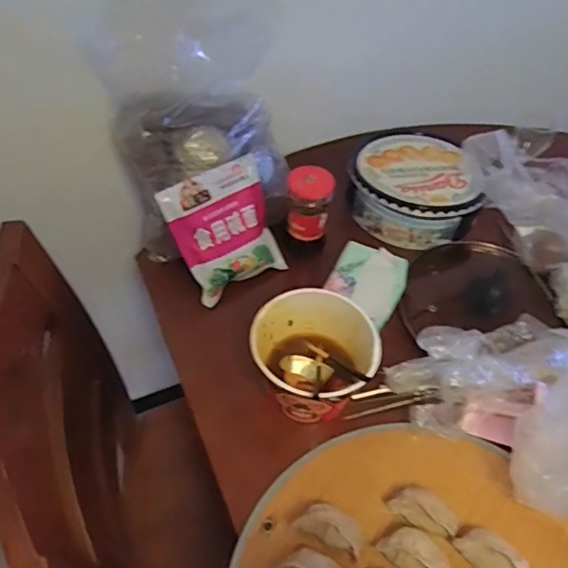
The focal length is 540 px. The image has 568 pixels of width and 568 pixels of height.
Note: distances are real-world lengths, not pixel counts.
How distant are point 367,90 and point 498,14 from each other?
33.3cm

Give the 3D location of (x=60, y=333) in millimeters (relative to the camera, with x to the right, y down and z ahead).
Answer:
(-294, 64, 708)

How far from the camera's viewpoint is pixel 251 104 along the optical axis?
796 mm

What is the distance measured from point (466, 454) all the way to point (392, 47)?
83.0 cm

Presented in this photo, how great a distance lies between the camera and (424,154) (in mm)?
902

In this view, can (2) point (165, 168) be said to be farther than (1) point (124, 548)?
No

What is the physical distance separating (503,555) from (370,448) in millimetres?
174

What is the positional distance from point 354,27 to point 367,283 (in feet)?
1.91

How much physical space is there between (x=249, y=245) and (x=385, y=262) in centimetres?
19.5

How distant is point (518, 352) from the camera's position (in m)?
0.69

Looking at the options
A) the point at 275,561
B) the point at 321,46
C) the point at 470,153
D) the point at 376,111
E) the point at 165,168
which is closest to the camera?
the point at 275,561

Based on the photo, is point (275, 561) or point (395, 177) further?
point (395, 177)

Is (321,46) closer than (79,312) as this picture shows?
No

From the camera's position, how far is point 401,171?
87.2 centimetres

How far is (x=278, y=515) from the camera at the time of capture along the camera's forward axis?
1.963 feet

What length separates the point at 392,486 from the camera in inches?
24.46

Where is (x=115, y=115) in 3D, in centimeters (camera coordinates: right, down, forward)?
(-23.6, -23.5, 75.2)

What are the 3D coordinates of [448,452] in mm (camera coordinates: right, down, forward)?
(194, 199, 635)

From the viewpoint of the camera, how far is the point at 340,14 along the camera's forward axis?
3.290 feet

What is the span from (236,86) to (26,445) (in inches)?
23.52

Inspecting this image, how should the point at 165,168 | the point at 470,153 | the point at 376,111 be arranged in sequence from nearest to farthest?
the point at 165,168, the point at 470,153, the point at 376,111

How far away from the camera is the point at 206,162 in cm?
73.5

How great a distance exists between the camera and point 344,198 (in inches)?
36.19
